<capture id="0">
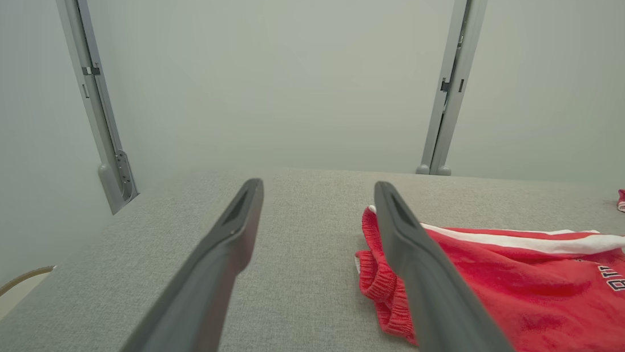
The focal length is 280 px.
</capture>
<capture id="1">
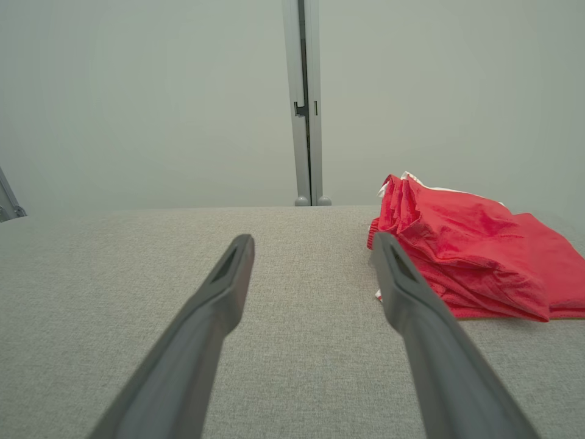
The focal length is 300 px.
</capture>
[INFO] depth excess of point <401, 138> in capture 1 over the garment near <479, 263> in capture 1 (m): 0.534
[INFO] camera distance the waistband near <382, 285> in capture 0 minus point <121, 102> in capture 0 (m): -0.605
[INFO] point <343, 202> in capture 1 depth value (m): 0.882
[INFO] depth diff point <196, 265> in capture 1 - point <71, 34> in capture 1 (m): -0.399
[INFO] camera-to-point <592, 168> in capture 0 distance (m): 0.852
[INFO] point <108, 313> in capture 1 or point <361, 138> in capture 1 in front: point <108, 313> in capture 1
